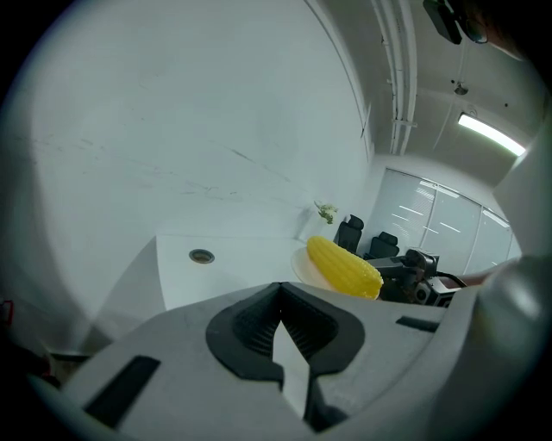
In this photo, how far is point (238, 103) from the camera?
0.330 meters

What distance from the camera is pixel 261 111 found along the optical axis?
0.396 metres

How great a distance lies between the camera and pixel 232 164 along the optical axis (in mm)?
412

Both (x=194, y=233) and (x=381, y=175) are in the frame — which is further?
(x=381, y=175)

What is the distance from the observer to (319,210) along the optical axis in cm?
87.5

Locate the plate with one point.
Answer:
[302, 261]

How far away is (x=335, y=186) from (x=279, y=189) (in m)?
0.714

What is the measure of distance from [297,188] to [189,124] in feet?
1.882

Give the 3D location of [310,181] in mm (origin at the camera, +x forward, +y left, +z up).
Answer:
(789, -210, 242)

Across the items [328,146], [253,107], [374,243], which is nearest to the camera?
[253,107]

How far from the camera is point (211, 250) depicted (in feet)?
1.244

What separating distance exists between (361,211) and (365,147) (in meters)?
1.255

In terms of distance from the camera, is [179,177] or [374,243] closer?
[179,177]

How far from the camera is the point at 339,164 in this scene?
3.358 ft

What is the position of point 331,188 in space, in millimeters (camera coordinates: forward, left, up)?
(1061, -466, 272)

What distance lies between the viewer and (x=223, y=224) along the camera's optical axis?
1.557ft

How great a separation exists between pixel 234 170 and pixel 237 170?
14 millimetres

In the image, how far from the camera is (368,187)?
2265mm
